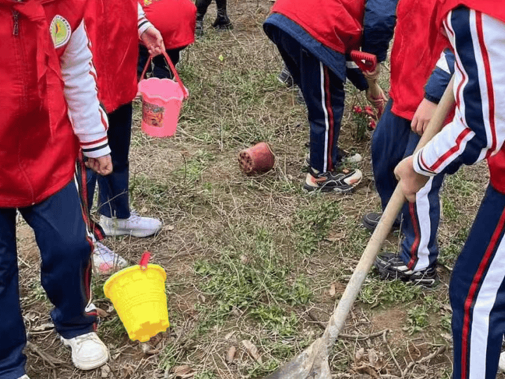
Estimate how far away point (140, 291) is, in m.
2.56
